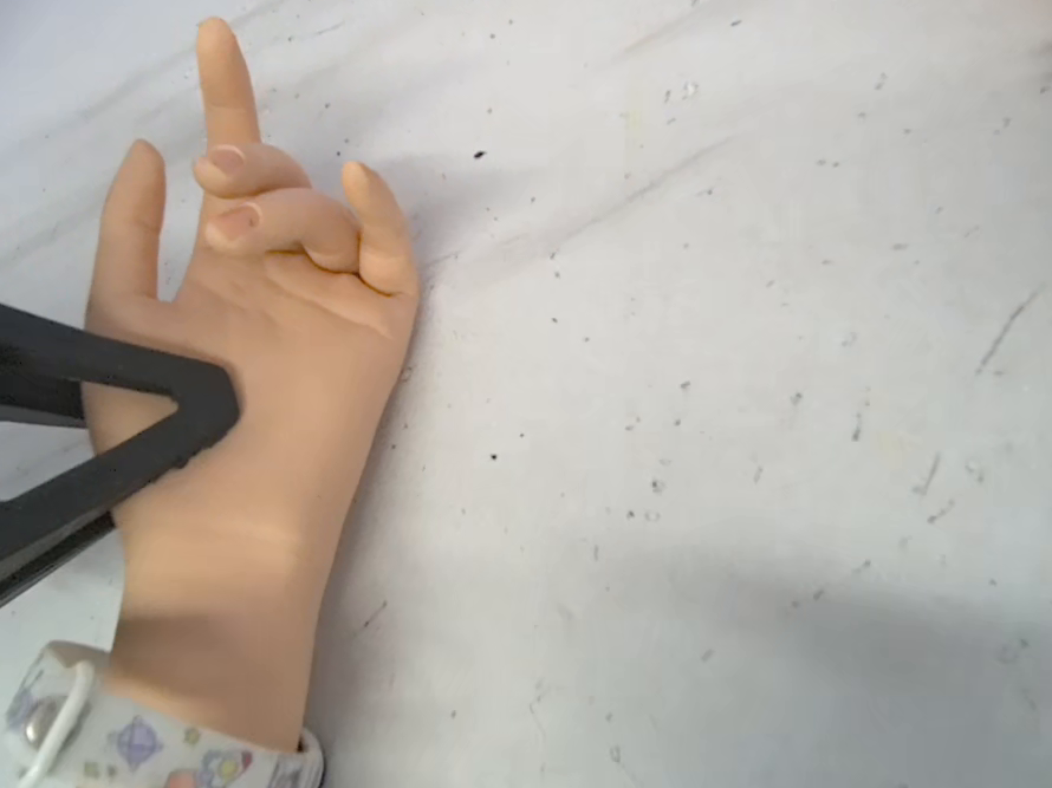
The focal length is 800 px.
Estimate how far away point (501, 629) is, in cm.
19.0
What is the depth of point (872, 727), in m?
0.149
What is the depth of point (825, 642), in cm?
15.8
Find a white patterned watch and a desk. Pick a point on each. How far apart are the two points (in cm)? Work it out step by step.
White patterned watch: pixel (186, 767), depth ≈ 15.9 cm
Desk: pixel (774, 449), depth ≈ 17.7 cm
Gap across the image ≈ 13.9 cm
Depth gap = 17.7 − 15.9 = 1.8 cm
Distance = √(gap across the image² + depth gap²) = √(13.9² + 1.8²) = 14.0 cm
